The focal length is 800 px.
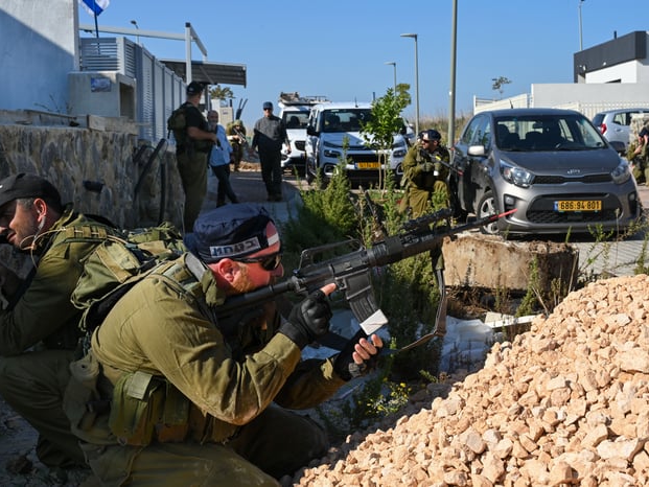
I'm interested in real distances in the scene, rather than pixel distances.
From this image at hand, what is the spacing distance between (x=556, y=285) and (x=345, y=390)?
6.39ft

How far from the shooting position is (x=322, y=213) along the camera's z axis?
820 centimetres

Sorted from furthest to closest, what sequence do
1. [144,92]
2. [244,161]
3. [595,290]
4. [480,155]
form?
1. [244,161]
2. [144,92]
3. [480,155]
4. [595,290]

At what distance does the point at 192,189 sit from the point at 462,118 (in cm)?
4125

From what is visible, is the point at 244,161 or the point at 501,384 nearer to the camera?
the point at 501,384

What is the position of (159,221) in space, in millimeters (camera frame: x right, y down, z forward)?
(-1812, -247, 8820)

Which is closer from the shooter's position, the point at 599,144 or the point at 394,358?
the point at 394,358

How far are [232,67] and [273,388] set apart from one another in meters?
21.1

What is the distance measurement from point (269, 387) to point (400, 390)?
147 cm

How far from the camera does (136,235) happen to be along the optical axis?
12.8 feet

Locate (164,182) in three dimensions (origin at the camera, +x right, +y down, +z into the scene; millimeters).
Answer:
(-1733, -663, 8710)

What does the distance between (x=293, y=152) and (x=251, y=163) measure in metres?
7.65

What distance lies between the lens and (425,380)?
4.74m

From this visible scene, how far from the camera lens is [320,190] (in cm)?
859

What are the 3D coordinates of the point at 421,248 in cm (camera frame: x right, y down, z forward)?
(46, 2, 375)

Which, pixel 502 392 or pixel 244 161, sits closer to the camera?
pixel 502 392

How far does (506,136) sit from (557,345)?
7.38 m

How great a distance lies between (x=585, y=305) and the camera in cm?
407

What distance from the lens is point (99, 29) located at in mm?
17527

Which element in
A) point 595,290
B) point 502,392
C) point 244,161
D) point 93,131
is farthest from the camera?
point 244,161

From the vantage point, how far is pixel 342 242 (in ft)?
11.9

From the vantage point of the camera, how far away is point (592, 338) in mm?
3514

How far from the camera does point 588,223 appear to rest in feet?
31.0
